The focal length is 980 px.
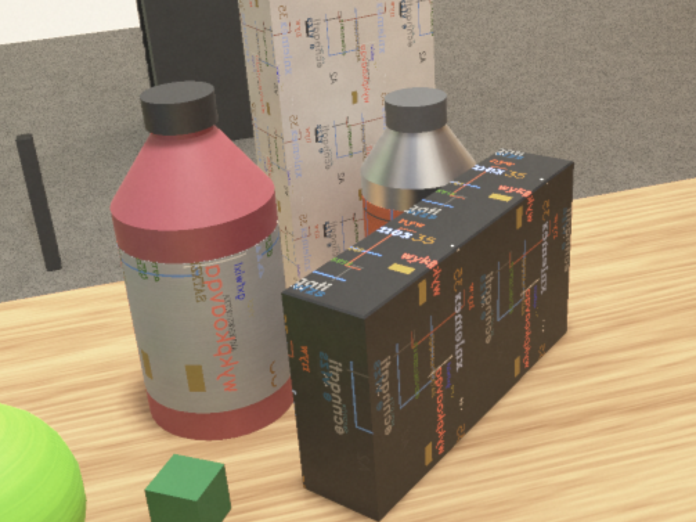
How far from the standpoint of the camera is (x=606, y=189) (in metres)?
2.621

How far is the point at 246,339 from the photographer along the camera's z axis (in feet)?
1.364

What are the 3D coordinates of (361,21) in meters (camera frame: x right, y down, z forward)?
(0.007, -0.121, 0.497)

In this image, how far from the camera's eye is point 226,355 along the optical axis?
41.4 centimetres

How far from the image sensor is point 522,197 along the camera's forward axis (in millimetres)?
417

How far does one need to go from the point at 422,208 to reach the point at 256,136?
0.482 ft

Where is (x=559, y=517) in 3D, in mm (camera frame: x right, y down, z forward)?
(81, 98, 374)

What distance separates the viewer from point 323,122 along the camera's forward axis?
50.7 centimetres

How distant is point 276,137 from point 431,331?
0.173 metres

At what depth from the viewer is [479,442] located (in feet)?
1.374

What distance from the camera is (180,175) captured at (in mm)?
390

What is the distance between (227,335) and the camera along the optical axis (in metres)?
0.411

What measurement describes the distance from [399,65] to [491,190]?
122 millimetres

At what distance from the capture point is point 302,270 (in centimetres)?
53.4

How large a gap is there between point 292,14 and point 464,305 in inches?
6.92

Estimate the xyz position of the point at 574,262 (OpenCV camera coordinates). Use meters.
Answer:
(0.130, 0.001, 0.560)

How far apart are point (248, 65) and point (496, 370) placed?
20.6 cm

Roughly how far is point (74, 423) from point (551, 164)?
0.821 ft
